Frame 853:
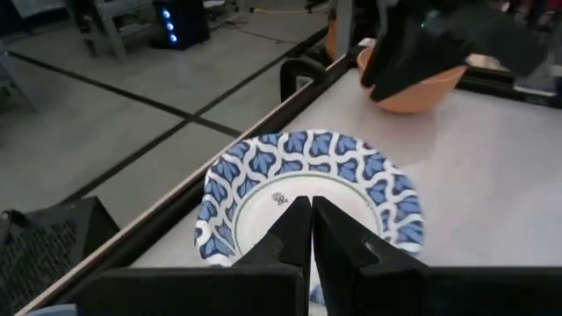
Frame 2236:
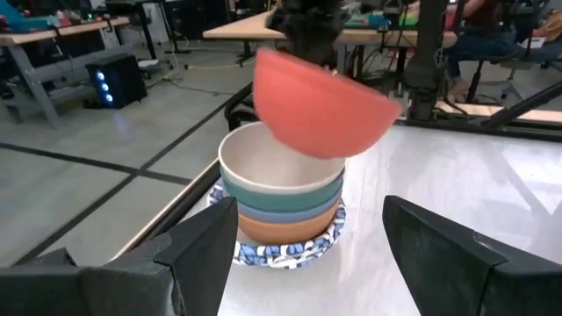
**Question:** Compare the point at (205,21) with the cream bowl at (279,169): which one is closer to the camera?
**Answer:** The cream bowl at (279,169).

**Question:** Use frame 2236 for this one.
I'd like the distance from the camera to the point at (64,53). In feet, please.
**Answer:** ~9.3 ft.

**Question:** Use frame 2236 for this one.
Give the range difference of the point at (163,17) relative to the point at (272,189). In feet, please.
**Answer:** ~13.3 ft.

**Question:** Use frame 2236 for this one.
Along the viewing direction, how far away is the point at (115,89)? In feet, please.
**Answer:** ~10.0 ft.

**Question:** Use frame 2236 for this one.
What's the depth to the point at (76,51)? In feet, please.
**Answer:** ~9.6 ft.

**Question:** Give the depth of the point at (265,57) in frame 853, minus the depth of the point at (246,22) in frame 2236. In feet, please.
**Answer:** 1.7 ft.

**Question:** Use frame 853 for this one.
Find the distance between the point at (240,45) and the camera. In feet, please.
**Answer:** ~10.5 ft.

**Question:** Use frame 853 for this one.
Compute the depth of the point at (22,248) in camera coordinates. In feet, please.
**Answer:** ~2.0 ft.

